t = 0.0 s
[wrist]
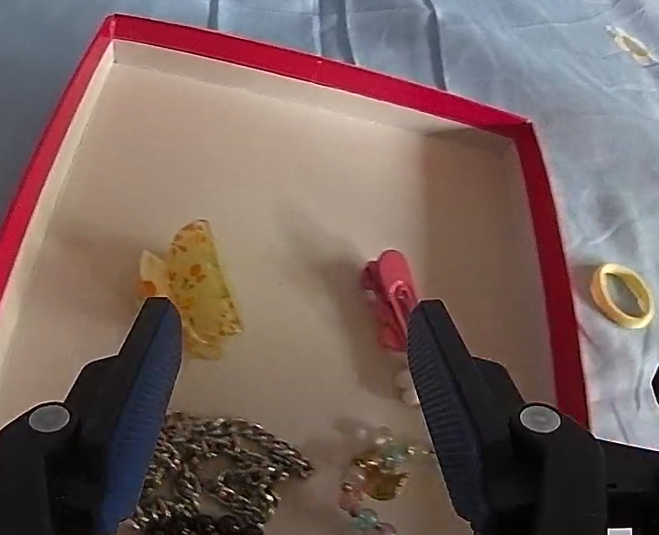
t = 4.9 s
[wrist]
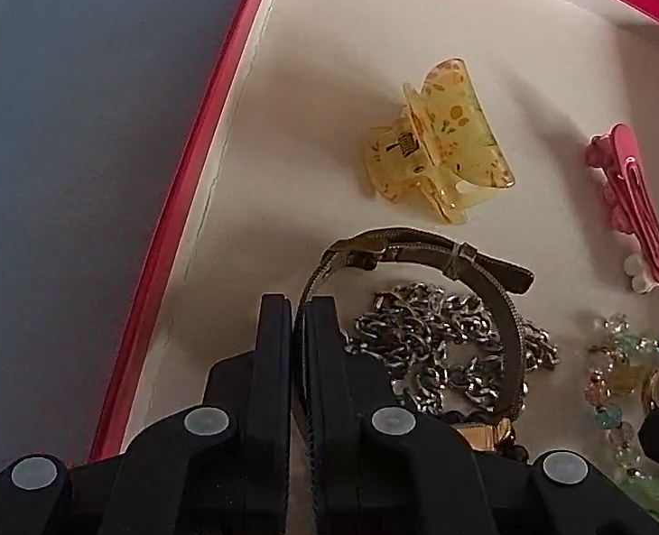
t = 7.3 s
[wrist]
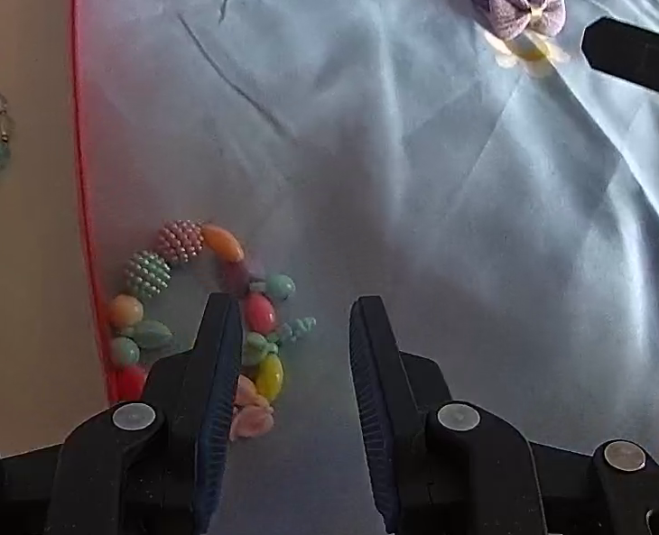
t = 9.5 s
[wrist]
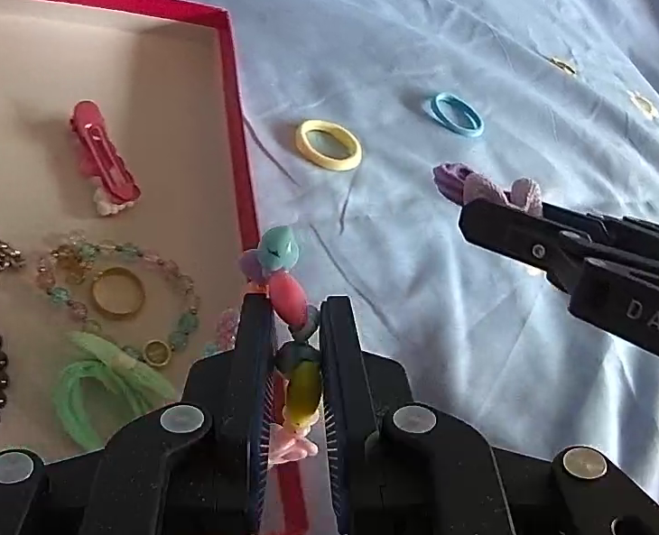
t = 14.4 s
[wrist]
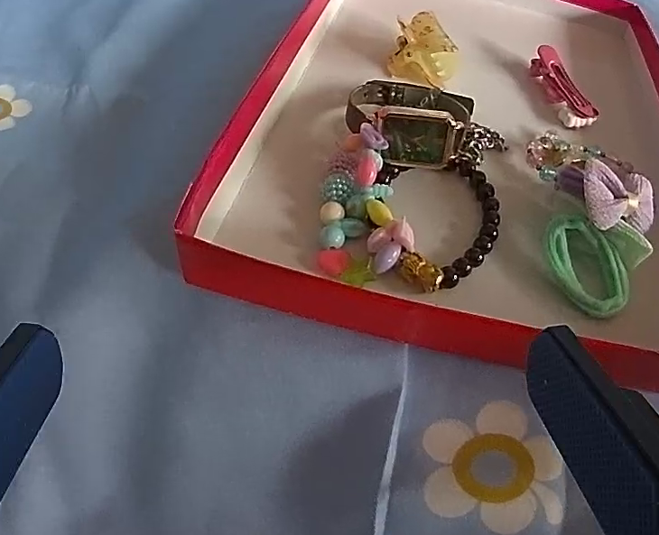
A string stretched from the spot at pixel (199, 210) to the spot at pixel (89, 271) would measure 2.4 inches.
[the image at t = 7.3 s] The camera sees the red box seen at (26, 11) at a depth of 6.5 inches.
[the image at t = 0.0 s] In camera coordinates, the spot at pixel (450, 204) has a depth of 10.0 inches.
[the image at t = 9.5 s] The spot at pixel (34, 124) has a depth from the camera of 9.5 inches.
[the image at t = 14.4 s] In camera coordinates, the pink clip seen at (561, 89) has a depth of 10.7 inches.
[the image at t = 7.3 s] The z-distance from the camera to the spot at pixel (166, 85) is 6.9 inches.
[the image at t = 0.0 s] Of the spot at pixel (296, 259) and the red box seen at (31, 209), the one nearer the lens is the red box seen at (31, 209).
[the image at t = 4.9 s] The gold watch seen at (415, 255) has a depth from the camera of 5.5 inches.
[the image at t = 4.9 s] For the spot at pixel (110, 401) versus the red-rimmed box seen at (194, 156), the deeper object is the red-rimmed box seen at (194, 156).
